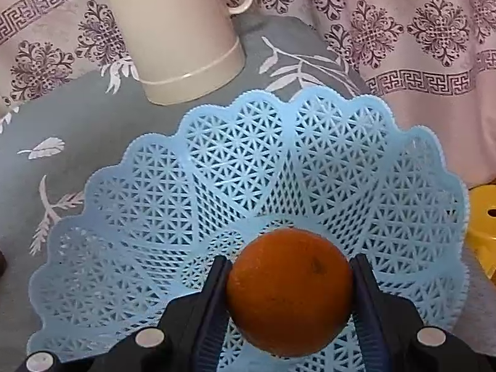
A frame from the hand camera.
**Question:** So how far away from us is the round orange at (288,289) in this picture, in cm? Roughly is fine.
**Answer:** 10

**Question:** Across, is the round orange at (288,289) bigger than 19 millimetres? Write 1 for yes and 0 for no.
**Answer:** 1

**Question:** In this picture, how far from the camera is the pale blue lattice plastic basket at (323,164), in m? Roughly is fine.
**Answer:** 0.22

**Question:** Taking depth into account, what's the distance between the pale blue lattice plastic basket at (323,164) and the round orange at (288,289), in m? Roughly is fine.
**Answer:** 0.13

